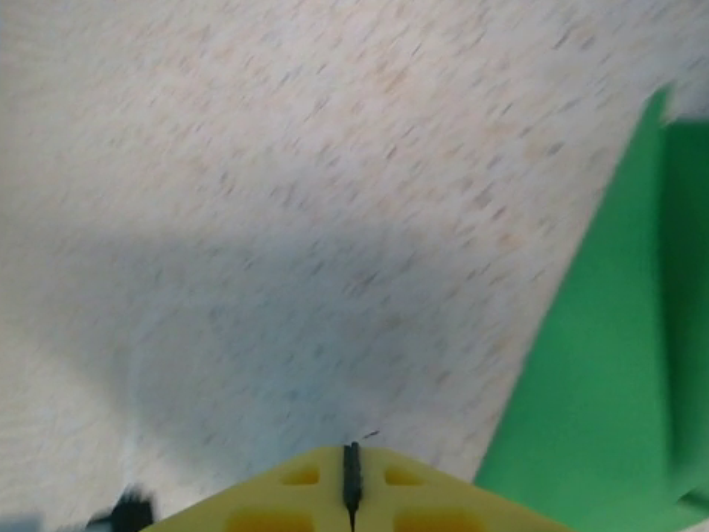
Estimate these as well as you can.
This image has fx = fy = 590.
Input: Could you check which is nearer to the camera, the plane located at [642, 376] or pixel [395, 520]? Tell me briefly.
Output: Depth-wise, of the plane located at [642, 376] and pixel [395, 520], the nearer is pixel [395, 520].
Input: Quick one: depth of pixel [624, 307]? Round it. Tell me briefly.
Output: In this image, the depth of pixel [624, 307] is roughly 6 inches.
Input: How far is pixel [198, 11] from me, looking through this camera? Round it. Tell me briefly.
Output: The depth of pixel [198, 11] is 13 inches.
